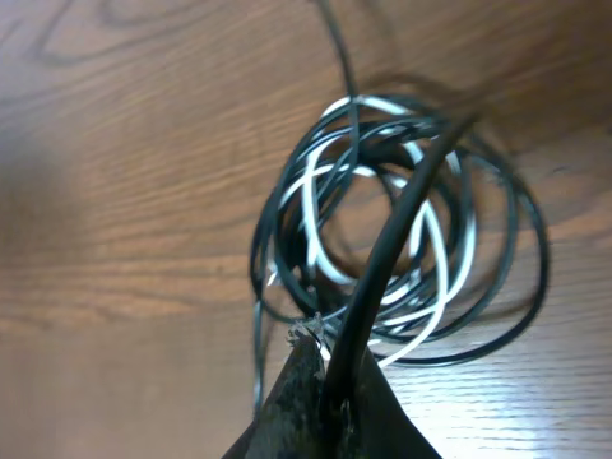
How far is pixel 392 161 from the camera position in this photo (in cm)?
21.8

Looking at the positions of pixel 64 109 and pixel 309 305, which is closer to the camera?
pixel 309 305

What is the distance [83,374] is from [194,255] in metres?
0.159

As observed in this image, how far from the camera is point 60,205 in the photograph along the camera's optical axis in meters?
0.366

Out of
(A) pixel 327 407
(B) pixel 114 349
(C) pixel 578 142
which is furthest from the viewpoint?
(B) pixel 114 349

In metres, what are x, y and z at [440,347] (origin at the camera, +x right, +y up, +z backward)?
(0.071, -0.062, -0.216)

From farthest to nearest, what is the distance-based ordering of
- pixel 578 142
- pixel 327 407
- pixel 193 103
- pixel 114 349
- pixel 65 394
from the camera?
pixel 65 394, pixel 114 349, pixel 193 103, pixel 578 142, pixel 327 407

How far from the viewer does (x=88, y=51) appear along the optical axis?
0.350 m

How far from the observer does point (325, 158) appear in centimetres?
23.9

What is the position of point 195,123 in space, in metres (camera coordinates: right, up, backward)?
(-0.077, 0.075, -0.295)

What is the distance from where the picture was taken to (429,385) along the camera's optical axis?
8.61 inches

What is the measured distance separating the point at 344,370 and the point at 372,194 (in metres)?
0.165

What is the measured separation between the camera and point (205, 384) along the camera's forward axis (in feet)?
0.955

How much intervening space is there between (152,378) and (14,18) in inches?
14.11

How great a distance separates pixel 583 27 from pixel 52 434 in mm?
484

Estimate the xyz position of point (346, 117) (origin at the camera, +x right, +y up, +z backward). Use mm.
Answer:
(23, 64, -237)

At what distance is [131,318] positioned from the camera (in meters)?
0.325

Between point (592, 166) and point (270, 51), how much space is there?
0.195 meters

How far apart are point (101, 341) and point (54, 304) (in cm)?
6.6

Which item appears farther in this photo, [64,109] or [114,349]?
[64,109]

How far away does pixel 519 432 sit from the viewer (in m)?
0.198

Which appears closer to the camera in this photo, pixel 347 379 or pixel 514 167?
pixel 347 379

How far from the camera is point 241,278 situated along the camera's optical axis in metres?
0.277
